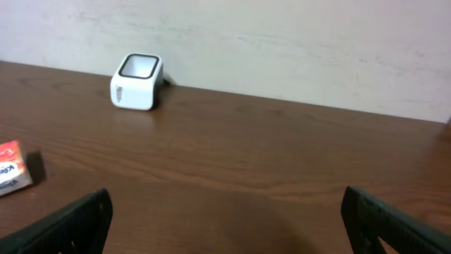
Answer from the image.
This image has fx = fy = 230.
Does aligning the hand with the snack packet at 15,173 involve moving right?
no
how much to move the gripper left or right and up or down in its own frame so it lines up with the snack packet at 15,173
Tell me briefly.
Go 9.7 in to the left and 3.6 in down.
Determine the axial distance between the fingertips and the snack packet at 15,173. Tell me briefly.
About 5.7 in, forward only.
